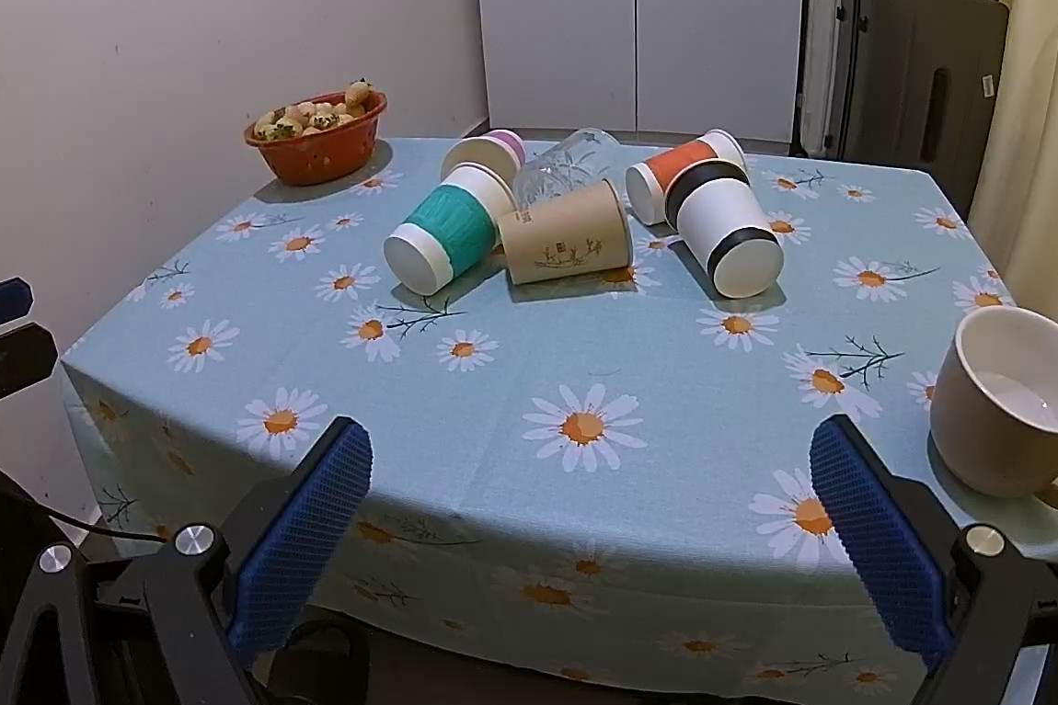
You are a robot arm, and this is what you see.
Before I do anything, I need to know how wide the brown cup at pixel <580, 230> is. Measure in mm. 57 millimetres
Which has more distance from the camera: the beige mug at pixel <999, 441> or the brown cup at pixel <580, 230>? The brown cup
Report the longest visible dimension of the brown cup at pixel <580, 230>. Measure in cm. 8.8 centimetres
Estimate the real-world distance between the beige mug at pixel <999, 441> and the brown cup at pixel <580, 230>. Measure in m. 0.296 metres
